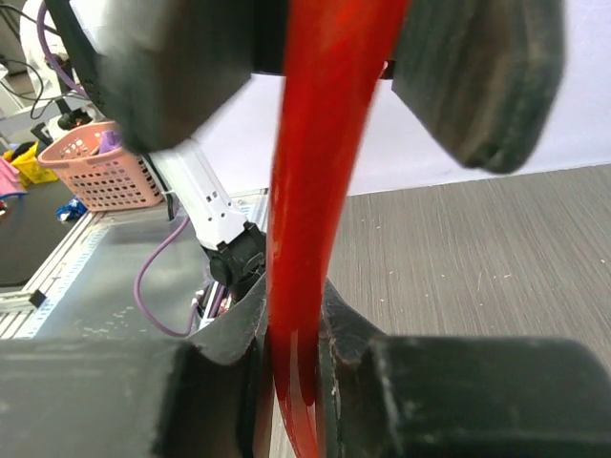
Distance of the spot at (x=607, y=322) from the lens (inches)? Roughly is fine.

about 18 inches

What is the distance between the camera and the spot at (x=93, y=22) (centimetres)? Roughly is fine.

about 34 centimetres

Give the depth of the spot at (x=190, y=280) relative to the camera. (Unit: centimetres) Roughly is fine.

about 70 centimetres

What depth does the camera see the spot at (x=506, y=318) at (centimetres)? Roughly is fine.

about 49 centimetres

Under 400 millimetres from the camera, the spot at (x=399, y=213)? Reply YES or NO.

NO

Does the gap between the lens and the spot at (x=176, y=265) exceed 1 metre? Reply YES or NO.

NO

